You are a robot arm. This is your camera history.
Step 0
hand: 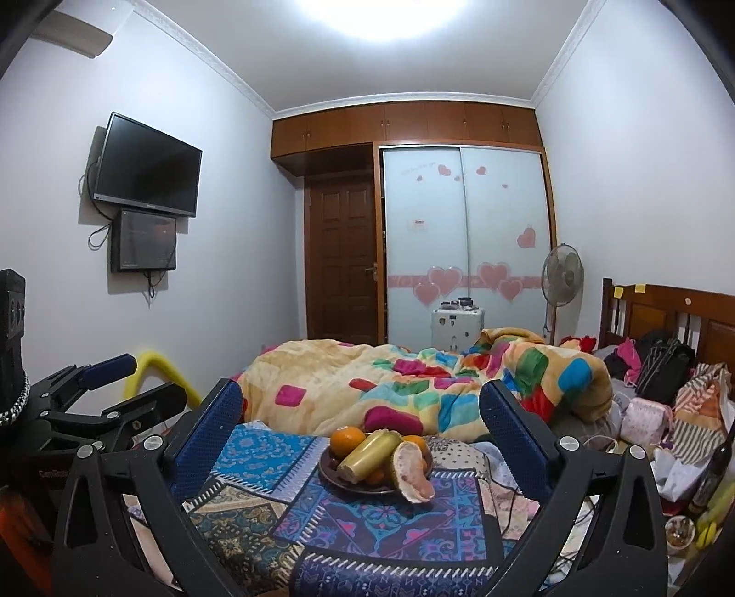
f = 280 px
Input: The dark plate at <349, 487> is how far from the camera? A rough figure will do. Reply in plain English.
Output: The dark plate at <349, 487> is at a depth of 38 cm.
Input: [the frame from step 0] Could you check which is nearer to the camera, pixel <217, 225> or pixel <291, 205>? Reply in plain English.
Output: Between pixel <217, 225> and pixel <291, 205>, the one more in the foreground is pixel <217, 225>.
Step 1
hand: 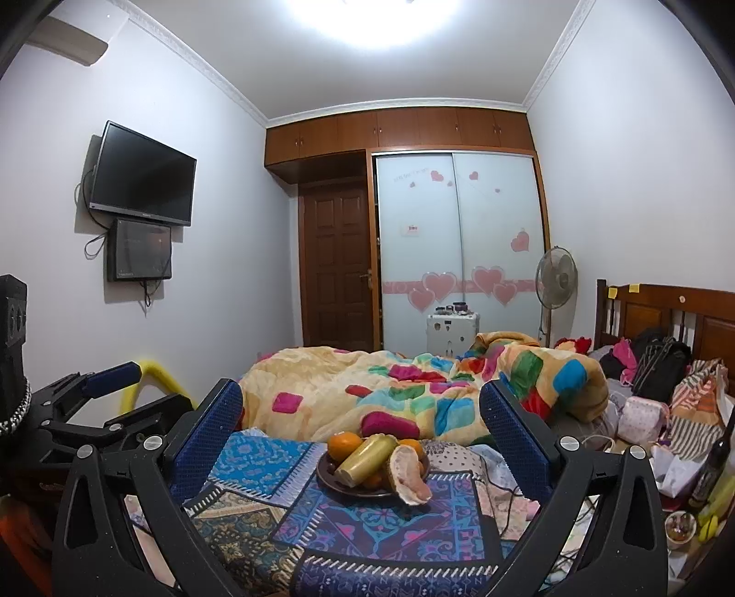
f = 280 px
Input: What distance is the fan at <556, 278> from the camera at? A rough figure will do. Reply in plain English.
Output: The camera is separated from the fan at <556, 278> by 157 cm.
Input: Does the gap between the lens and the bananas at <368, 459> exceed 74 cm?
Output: nope
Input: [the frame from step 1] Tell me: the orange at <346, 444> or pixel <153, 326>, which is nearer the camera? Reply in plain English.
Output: Of the orange at <346, 444> and pixel <153, 326>, the one in front from the camera's view is the orange at <346, 444>.
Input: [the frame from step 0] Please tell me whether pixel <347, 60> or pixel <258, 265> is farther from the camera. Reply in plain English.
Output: Between pixel <258, 265> and pixel <347, 60>, the one that lies farther from the camera is pixel <258, 265>.
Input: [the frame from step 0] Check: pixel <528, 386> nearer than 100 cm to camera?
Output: yep
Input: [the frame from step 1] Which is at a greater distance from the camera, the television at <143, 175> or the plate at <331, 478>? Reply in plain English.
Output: Between the television at <143, 175> and the plate at <331, 478>, the greater distance from the camera belongs to the television.
